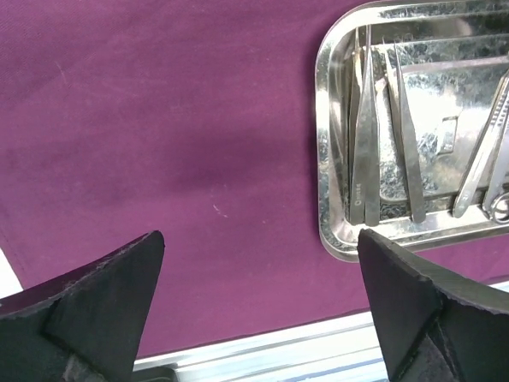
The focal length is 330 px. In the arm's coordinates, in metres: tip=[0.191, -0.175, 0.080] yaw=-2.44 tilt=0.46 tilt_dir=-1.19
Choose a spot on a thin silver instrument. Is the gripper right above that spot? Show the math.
Thin silver instrument: pixel (365, 176)
Spot straight below the gripper: (247, 174)
Offset right in the picture ≈ 0.078 m
Offset up in the picture ≈ -0.005 m
Picture right, in the arm's axes = (cos(yaw), sin(yaw)) = (cos(-2.44), sin(-2.44)) = (-0.764, -0.645)
Picture up, in the arm's axes = (-sin(yaw), cos(yaw)) = (0.645, -0.764)
Move = offset right · picture right + offset up · picture up = 0.078 · (-0.764, -0.645) + (-0.005) · (0.645, -0.764) = (-0.063, -0.046) m
Goal = tip + move = (0.191, -0.175) + (-0.063, -0.046) = (0.128, -0.221) m
Distance to move = √((-0.063)² + (-0.046)²) = 0.078 m
Lined up (within 0.02 m)? 0.078 ≥ 0.02, so no
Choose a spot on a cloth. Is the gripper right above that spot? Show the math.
Cloth: pixel (156, 90)
Spot straight below the gripper: (247, 174)
Offset right in the picture ≈ -0.048 m
Offset up in the picture ≈ 0.053 m
Picture right, in the arm's axes = (cos(yaw), sin(yaw)) = (cos(-2.44), sin(-2.44)) = (-0.764, -0.645)
Picture up, in the arm's axes = (-sin(yaw), cos(yaw)) = (0.645, -0.764)
Move = offset right · picture right + offset up · picture up = -0.048 · (-0.764, -0.645) + 0.053 · (0.645, -0.764) = (0.071, -0.010) m
Goal = tip + move = (0.191, -0.175) + (0.071, -0.010) = (0.262, -0.185) m
Distance to move = √(0.071² + (-0.010)²) = 0.072 m
Lined up (within 0.02 m)? 0.072 ≥ 0.02, so no
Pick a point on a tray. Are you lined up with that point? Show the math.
Tray: pixel (453, 39)
Spot straight below the gripper: (247, 174)
Offset right in the picture ≈ 0.126 m
Offset up in the picture ≈ 0.081 m
Picture right, in the arm's axes = (cos(yaw), sin(yaw)) = (cos(-2.44), sin(-2.44)) = (-0.764, -0.645)
Picture up, in the arm's axes = (-sin(yaw), cos(yaw)) = (0.645, -0.764)
Move = offset right · picture right + offset up · picture up = 0.126 · (-0.764, -0.645) + 0.081 · (0.645, -0.764) = (-0.044, -0.143) m
Goal = tip + move = (0.191, -0.175) + (-0.044, -0.143) = (0.147, -0.318) m
Distance to move = √((-0.044)² + (-0.143)²) = 0.150 m
Lined up (within 0.02 m)? 0.150 ≥ 0.02, so no
